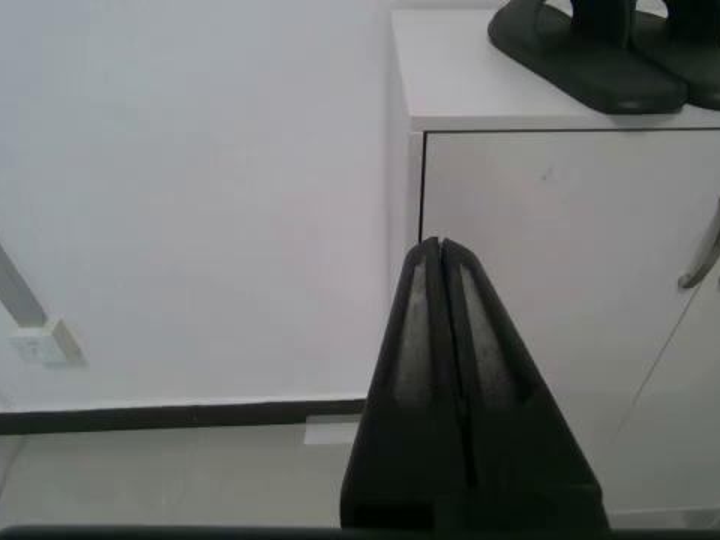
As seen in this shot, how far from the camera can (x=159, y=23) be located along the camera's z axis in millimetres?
495

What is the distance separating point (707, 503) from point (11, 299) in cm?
98.6

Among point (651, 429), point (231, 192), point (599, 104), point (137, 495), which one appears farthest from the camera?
point (137, 495)

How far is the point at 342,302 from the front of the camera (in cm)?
70.3

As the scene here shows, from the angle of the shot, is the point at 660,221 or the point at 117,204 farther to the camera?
the point at 117,204

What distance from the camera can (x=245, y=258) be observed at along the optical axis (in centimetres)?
65.8

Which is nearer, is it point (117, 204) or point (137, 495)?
point (117, 204)

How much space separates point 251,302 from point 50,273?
0.853 feet

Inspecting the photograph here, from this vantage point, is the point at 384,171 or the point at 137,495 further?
the point at 137,495

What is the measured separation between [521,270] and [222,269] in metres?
0.437

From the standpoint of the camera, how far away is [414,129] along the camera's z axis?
281 millimetres

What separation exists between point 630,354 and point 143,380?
713mm

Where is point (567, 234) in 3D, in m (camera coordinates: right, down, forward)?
(0.147, -0.025, 0.335)

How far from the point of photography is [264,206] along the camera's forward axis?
0.611 m

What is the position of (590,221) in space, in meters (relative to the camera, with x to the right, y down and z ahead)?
(0.161, -0.034, 0.329)

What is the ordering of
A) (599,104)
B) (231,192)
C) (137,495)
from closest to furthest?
1. (599,104)
2. (231,192)
3. (137,495)

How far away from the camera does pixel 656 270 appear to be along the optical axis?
358mm

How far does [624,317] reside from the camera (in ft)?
1.277

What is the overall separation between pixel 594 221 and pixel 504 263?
2.70 inches

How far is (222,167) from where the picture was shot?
0.584 m

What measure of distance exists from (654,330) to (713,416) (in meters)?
0.183

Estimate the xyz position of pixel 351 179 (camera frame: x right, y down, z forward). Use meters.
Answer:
(-0.009, -0.108, 0.584)

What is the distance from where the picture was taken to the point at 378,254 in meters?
0.648
